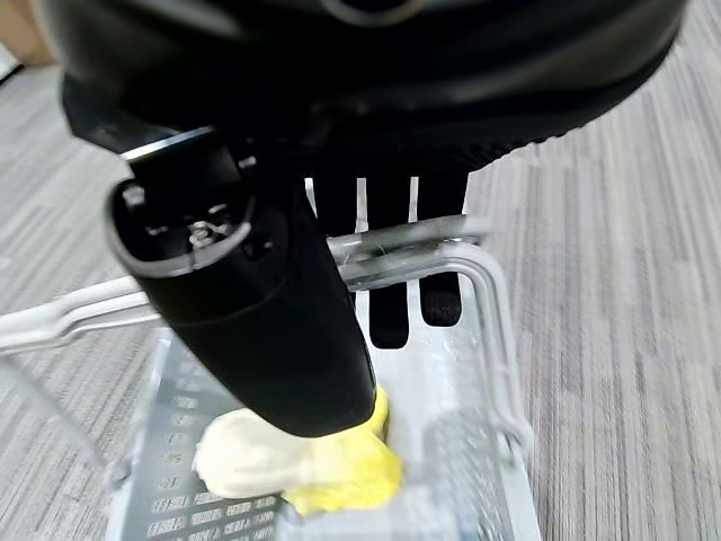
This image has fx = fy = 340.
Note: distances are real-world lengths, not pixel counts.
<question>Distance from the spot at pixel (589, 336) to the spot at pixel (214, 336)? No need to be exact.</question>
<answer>66 cm</answer>
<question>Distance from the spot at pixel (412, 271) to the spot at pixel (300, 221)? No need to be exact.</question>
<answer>6 cm</answer>
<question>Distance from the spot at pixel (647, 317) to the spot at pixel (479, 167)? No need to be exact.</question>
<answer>69 cm</answer>
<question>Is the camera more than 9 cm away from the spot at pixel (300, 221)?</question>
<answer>no</answer>
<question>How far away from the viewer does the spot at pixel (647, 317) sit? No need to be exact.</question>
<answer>58 cm</answer>
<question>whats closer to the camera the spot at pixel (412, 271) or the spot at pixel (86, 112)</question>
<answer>the spot at pixel (86, 112)</answer>
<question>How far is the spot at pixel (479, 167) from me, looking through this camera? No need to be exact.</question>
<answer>8 cm</answer>
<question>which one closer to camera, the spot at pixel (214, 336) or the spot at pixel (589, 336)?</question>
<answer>the spot at pixel (214, 336)</answer>
